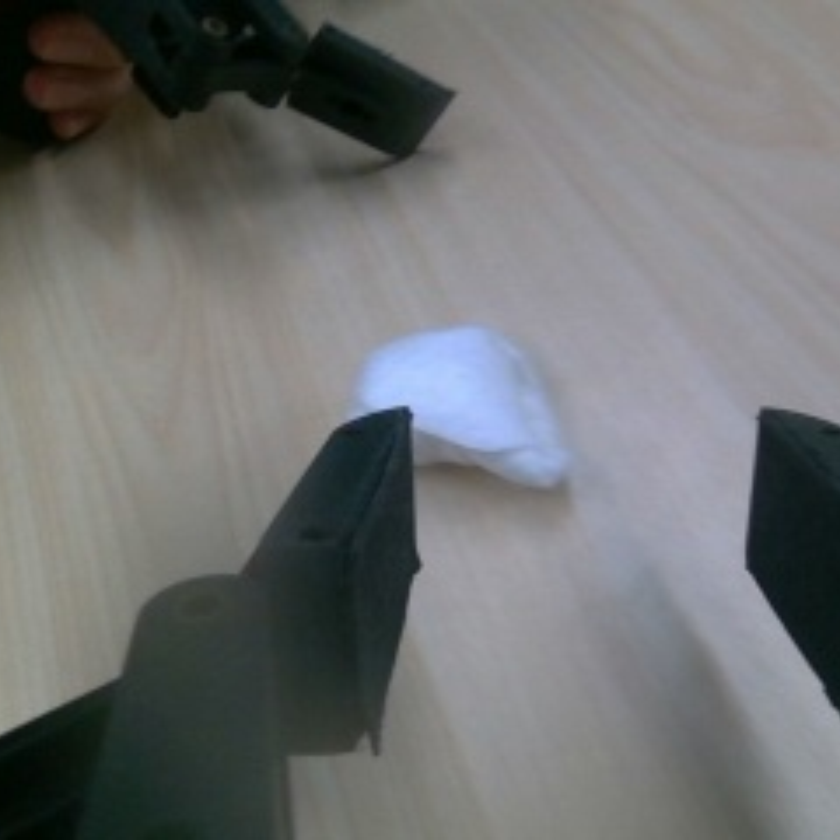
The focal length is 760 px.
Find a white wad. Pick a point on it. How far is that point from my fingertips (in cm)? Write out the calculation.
Where the fingertips would meet: at (576, 477), depth ≈ 11.2 cm
White wad: at (463, 407), depth ≈ 14.6 cm
Ahead = object depth − fingertip depth = 14.6 − 11.2 = 3.4 cm
Right of the fingertips ≈ -1.9 cm
Down from the fingertips ≈ -1.1 cm
Distance = √(ahead² + right² + down²) = √(3.4² + (-1.9)² + (-1.1)²) = 4.0 cm
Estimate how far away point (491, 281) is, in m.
0.193
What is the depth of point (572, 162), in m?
0.212
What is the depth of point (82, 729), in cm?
6.5
